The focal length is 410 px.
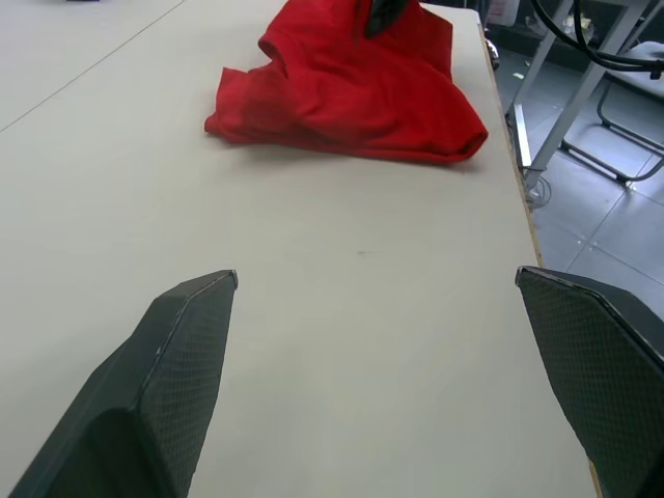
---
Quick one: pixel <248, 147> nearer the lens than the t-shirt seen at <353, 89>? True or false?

true

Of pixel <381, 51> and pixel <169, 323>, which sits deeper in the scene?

pixel <381, 51>

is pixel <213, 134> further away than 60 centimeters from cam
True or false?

false

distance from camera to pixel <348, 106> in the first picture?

32.1 centimeters

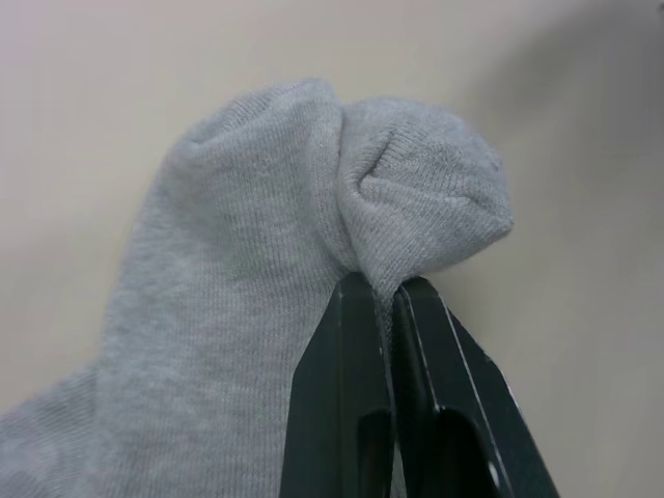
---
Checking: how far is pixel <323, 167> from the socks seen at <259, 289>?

3.3 centimeters

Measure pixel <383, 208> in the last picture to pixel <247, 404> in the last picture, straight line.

5.1 centimeters

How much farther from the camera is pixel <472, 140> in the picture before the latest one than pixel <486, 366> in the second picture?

26.1 centimeters

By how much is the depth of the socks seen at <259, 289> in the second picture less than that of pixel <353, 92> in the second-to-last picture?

23.6 centimeters

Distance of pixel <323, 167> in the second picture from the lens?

9.9 centimeters

